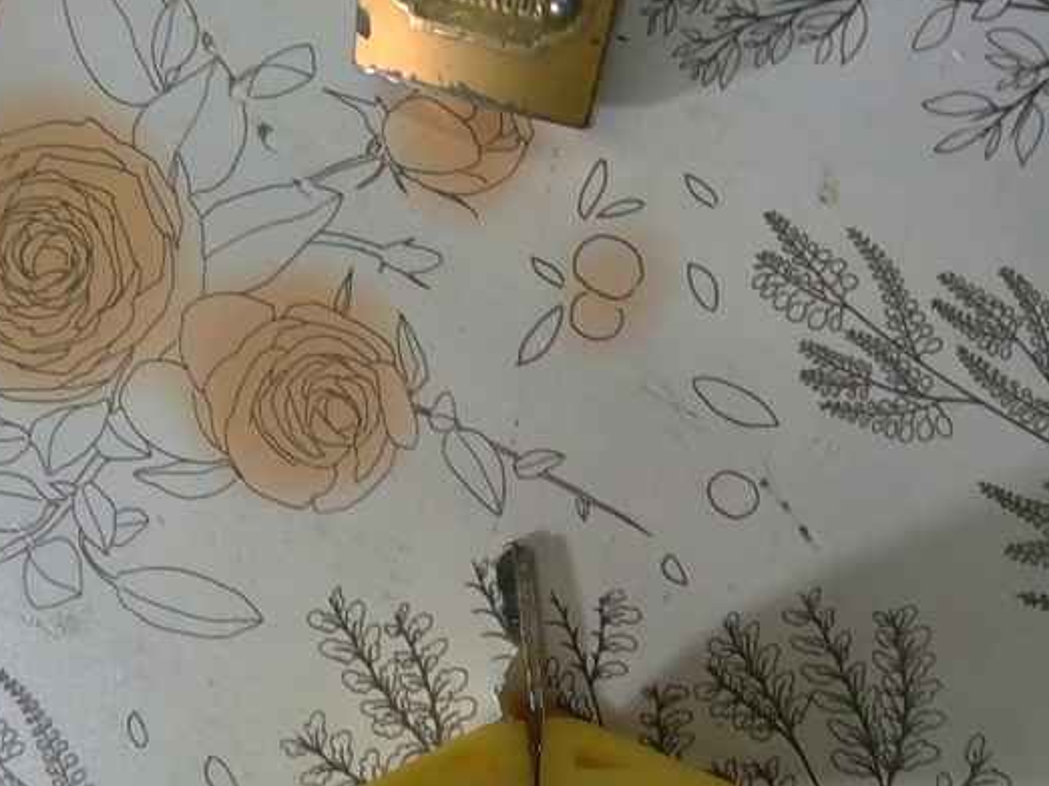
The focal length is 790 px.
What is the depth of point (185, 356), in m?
0.10
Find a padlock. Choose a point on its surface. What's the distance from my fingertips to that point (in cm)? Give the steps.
Where the fingertips would meet: at (534, 764), depth ≈ 9.3 cm
Padlock: at (489, 41), depth ≈ 8.6 cm
Forward = object depth - fingertip depth = 8.6 - 9.3 = -0.7 cm
Right of the fingertips ≈ -0.5 cm
Down from the fingertips ≈ -8.3 cm
Distance = sqrt(forward^2 + right^2 + down^2) = sqrt((-0.7)^2 + (-0.5)^2 + (-8.3)^2) = 8.3 cm
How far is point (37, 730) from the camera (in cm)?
10.4
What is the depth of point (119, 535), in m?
0.10
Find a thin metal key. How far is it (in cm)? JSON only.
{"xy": [519, 612], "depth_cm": 9.9}
